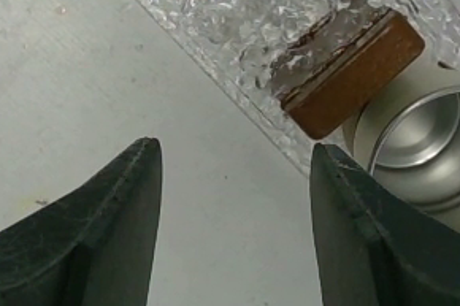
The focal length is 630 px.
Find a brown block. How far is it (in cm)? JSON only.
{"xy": [356, 49], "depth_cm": 24.2}
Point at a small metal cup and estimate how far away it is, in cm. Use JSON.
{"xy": [451, 143], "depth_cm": 33.5}
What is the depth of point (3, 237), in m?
0.087
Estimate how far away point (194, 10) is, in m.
0.314
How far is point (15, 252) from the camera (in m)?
0.080
